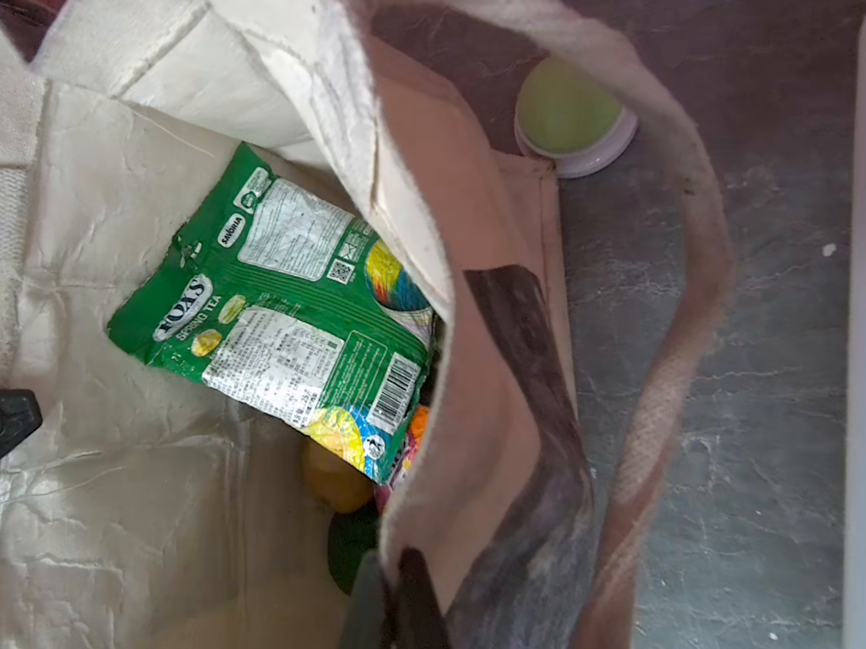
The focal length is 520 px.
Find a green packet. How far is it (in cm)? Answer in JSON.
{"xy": [278, 309], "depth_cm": 26.9}
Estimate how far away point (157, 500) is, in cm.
26.2
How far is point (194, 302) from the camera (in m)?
0.268
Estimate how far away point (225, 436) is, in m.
0.306
